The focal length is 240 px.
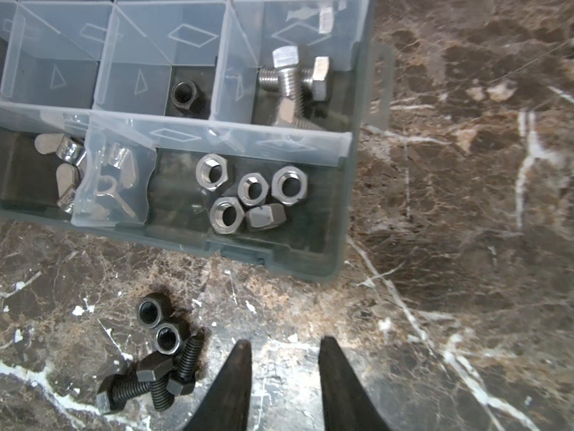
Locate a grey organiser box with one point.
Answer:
(277, 257)

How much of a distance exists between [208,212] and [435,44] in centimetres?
19.5

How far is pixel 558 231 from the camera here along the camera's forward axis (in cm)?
14.6

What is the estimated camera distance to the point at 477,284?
15.2 centimetres

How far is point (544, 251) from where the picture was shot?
0.482 ft

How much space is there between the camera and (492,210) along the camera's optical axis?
153 millimetres

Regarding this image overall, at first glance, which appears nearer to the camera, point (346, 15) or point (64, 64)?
point (346, 15)

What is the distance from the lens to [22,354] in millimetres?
205

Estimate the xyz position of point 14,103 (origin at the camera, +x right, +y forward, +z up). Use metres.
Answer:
(-0.165, 0.146, 0.064)

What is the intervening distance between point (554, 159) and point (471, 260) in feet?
0.251

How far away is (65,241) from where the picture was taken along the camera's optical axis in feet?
0.673

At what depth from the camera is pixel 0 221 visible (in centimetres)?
21.8

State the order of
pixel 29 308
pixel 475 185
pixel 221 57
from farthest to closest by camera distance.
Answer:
1. pixel 29 308
2. pixel 475 185
3. pixel 221 57

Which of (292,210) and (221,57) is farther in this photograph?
(292,210)

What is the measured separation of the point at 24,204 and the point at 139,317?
149mm

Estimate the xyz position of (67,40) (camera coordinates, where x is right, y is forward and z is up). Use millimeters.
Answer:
(-167, 182, 125)

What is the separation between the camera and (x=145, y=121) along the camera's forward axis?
13.5 centimetres

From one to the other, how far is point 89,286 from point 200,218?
110 millimetres
